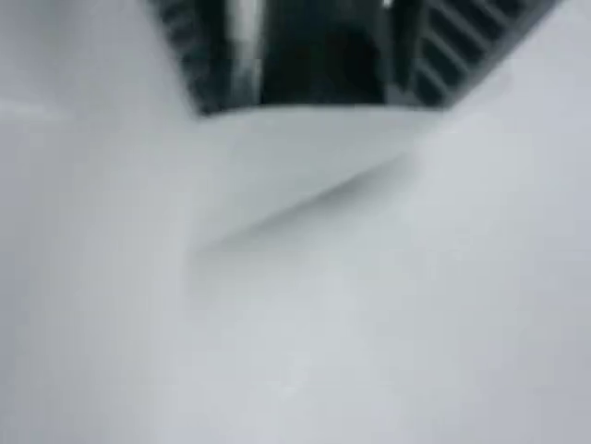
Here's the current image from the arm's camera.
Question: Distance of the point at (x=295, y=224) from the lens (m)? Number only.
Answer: 0.126

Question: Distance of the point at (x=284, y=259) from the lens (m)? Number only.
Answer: 0.134

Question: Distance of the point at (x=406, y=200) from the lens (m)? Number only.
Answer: 0.117

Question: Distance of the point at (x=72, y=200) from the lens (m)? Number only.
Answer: 0.129

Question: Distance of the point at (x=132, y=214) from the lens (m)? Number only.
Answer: 0.130

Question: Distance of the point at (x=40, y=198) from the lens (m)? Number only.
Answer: 0.130

